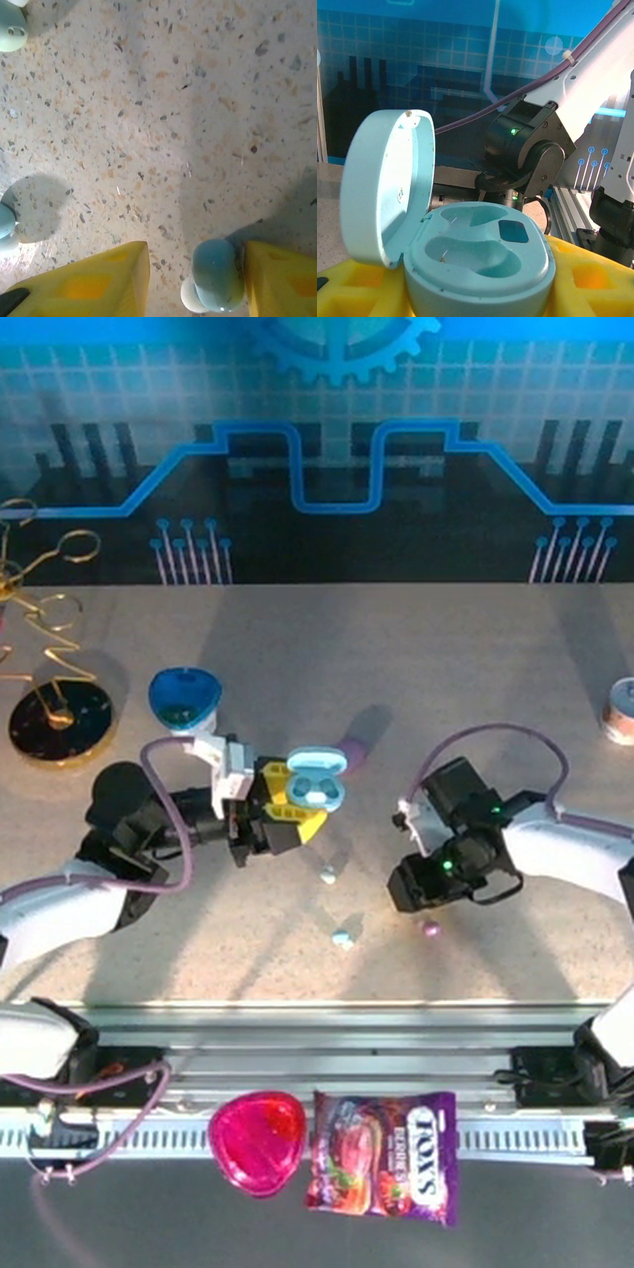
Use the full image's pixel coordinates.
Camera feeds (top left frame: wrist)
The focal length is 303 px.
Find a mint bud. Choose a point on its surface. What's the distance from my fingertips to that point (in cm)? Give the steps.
Where the fingertips would meet: at (196, 256), depth ~ 9.3 cm
Mint bud: at (213, 276), depth ~ 9.0 cm
Forward = object depth - fingertip depth = 9.0 - 9.3 = -0.3 cm
Right of the fingertips ~ 0.5 cm
Down from the fingertips ~ 0.5 cm
Total distance = sqrt(forward**2 + right**2 + down**2) = sqrt((-0.3)**2 + 0.5**2 + 0.5**2) = 0.8 cm
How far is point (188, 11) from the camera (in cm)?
8.6
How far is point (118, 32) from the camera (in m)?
0.097
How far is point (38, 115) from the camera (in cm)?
11.8
